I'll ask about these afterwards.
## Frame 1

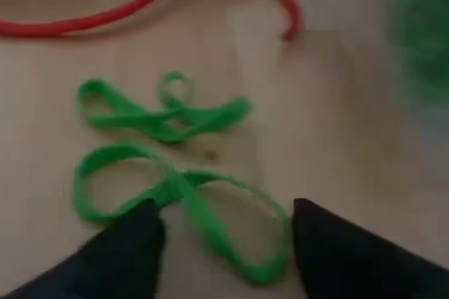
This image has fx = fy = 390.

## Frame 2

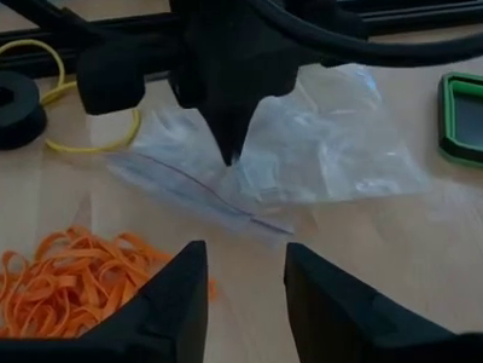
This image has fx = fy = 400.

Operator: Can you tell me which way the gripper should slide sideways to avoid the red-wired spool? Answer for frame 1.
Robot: right
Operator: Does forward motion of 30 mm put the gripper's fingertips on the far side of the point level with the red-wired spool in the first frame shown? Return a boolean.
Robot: false
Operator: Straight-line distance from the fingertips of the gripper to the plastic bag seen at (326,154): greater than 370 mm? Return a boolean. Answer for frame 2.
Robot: false
